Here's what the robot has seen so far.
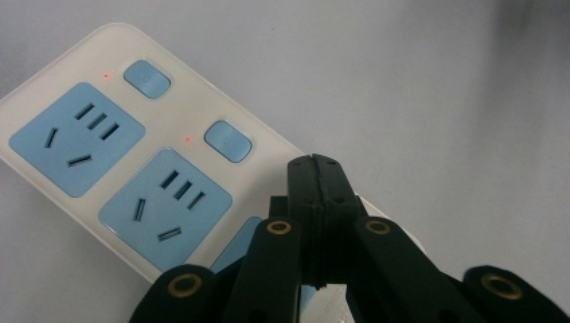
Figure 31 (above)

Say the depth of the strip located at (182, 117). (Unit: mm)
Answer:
About 116 millimetres
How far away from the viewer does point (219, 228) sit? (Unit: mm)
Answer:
About 105 millimetres
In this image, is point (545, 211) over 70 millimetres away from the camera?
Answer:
Yes
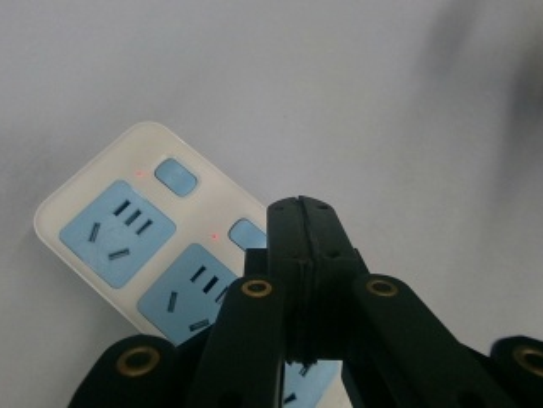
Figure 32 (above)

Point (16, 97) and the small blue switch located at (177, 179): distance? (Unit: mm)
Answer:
About 111 millimetres
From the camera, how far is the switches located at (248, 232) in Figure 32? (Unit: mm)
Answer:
About 159 millimetres
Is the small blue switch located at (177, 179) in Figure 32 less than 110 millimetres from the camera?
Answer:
No
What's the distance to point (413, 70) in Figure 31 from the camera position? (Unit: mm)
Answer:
About 174 millimetres
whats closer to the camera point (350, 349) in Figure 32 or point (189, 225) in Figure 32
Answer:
Point (350, 349) in Figure 32
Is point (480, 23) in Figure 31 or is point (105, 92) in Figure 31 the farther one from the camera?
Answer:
Point (480, 23) in Figure 31
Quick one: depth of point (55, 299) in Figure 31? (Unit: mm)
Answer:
About 117 millimetres
